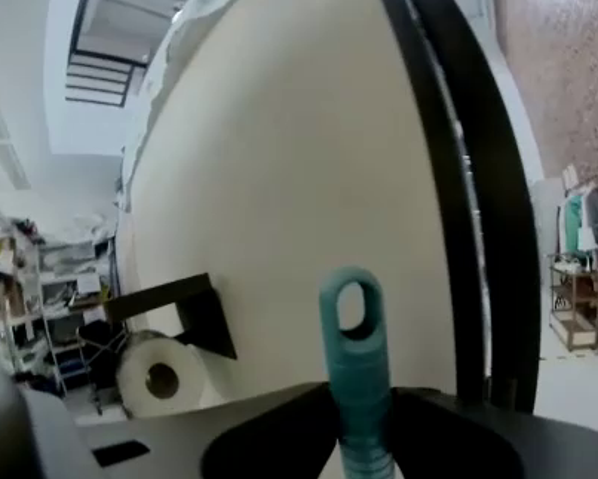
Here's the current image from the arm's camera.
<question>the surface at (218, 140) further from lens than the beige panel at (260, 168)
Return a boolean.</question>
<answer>true</answer>
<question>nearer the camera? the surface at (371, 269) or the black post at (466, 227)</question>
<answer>the black post at (466, 227)</answer>
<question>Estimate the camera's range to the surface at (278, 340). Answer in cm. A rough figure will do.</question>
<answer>17cm</answer>
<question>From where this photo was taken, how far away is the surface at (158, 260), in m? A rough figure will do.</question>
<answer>0.42m</answer>
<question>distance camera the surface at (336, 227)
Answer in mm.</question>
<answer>128mm</answer>
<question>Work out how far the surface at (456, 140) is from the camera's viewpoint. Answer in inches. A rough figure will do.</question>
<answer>3in</answer>
